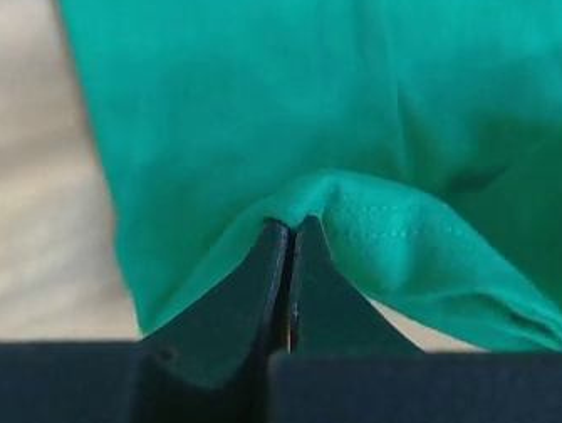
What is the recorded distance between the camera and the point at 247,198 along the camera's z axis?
224mm

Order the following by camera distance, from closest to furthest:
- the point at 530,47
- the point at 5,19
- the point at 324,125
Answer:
the point at 5,19, the point at 324,125, the point at 530,47

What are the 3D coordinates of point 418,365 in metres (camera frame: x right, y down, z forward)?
(0.007, 0.008, 0.033)

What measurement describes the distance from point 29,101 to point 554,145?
0.162 m

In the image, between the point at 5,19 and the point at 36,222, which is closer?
the point at 5,19

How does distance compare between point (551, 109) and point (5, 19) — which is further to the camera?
point (551, 109)

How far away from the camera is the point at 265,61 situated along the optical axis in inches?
8.46

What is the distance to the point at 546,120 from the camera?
0.876ft

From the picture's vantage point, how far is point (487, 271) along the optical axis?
0.505 feet

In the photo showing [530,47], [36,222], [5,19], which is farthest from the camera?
[530,47]

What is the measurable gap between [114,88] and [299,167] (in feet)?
0.221

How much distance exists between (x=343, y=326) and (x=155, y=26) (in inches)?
5.54

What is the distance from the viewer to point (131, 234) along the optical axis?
217mm

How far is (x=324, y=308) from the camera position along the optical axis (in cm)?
9.2

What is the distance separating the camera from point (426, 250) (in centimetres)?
15.4

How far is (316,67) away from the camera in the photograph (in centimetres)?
22.2

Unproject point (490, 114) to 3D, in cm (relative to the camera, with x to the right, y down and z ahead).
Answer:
(8.4, -3.8, 25.5)

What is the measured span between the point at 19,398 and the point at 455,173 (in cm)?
22.9

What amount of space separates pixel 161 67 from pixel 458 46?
0.113 meters

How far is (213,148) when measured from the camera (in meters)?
0.217

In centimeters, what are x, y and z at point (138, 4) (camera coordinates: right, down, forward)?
(-4.3, -6.2, 19.4)

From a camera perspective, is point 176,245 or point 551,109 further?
point 551,109
